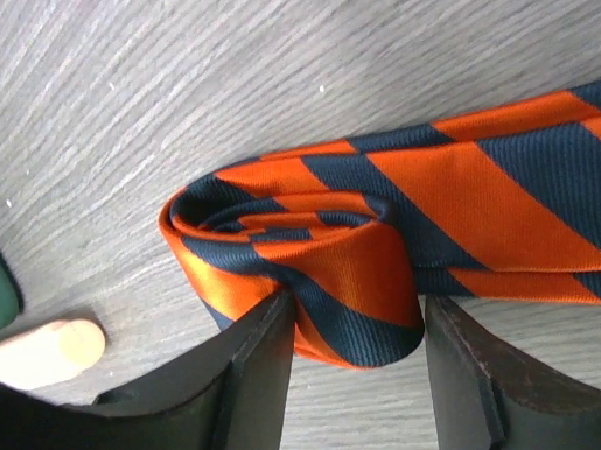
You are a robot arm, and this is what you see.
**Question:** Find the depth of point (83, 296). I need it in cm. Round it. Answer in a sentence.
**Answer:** The camera is separated from point (83, 296) by 28cm.

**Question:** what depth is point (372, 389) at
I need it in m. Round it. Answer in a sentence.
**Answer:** From the lens, point (372, 389) is about 0.18m away.

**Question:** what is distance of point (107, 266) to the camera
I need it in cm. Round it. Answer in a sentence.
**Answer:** The depth of point (107, 266) is 26cm.

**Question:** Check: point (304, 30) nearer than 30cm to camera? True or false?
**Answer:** true

